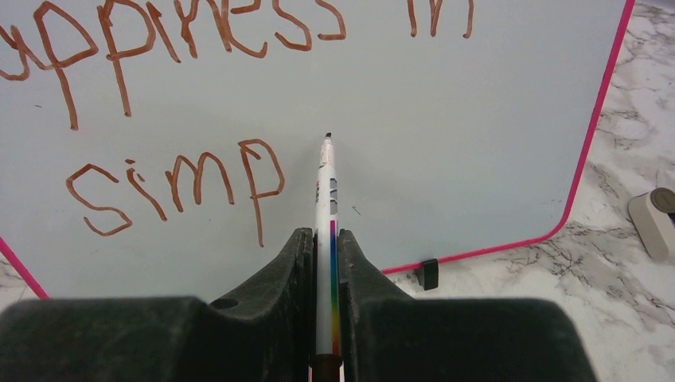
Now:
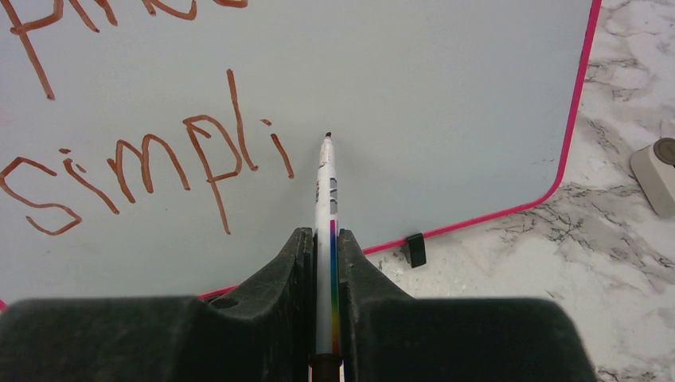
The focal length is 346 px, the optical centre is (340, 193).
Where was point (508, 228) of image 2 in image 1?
[514, 259]
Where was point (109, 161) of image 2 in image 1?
[167, 173]
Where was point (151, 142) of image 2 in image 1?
[207, 159]
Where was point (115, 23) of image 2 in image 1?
[196, 56]
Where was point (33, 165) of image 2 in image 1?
[99, 171]
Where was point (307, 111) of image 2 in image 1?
[349, 142]
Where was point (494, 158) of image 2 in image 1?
[508, 196]
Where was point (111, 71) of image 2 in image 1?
[184, 95]
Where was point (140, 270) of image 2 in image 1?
[176, 274]
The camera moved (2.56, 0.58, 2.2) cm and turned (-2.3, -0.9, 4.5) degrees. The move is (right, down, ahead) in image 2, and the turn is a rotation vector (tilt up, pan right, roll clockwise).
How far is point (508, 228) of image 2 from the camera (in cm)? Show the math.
Same point in image 1: (514, 259)
Lens distortion: small
Corrected for the turn = (514, 259) rotated by (2.3, 0.9, -4.5) degrees = (524, 231)
Shift in x = 524 − 508 = 16 px
Pixels from centre = 524 − 340 = 184 px
Depth = (focal length × move right − pixels from centre × move ahead) ÷ shift = (346 × 2.56 − 184 × 2.2) ÷ 16 = (885.76 − 404.8) ÷ 16 = 480.96 ÷ 16 = 30.1 cm
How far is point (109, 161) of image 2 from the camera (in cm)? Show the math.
Same point in image 1: (167, 173)
Lens distortion: small
Corrected for the turn = (167, 173) rotated by (2.3, 0.9, -4.5) degrees = (172, 173)
Shift in x = 172 − 109 = 63 px
Pixels from centre = 172 − 340 = -168 px
Depth = (focal length × move right − pixels from centre × move ahead) ÷ shift = (346 × 2.56 − (-168) × 2.2) ÷ 63 = (885.76 − (-369.6)) ÷ 63 = 1255.36 ÷ 63 = 19.9 cm
